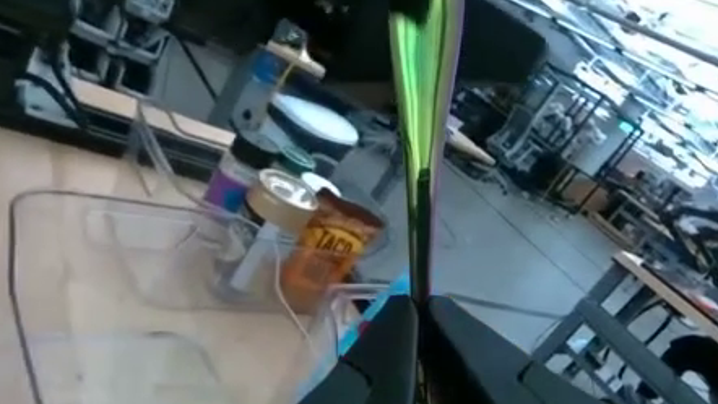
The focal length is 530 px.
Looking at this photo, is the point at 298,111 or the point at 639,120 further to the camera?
the point at 639,120

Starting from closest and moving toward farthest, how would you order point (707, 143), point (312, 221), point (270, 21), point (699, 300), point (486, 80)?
1. point (486, 80)
2. point (270, 21)
3. point (312, 221)
4. point (699, 300)
5. point (707, 143)

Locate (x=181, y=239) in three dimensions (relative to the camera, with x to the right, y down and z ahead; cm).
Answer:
(-16.8, 3.6, 49.6)

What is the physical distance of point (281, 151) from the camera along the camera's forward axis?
1.779 feet

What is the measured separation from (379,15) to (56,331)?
310 mm

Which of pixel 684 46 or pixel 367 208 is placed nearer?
pixel 367 208

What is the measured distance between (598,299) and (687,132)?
127.80 inches

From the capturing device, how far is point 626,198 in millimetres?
5114

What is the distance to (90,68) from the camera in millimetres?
2009

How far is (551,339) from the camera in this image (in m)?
2.65

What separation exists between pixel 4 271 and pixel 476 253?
3.81 m

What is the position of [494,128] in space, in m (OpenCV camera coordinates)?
(1.498, -0.800, 5.767)

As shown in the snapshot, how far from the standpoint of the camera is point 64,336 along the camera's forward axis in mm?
342

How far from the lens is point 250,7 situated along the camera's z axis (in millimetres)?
170

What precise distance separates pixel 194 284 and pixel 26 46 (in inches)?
11.07

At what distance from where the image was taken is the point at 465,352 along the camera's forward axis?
0.248 ft

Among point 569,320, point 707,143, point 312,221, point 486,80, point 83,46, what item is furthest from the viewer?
point 707,143

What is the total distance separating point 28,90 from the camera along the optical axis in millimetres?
532

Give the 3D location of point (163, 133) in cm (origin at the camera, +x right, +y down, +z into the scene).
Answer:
(-23.2, -8.0, 62.5)

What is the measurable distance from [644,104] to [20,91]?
18.233ft

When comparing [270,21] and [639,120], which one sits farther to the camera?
[639,120]

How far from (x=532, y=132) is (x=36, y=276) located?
18.550ft

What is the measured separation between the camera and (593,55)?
5.30 m
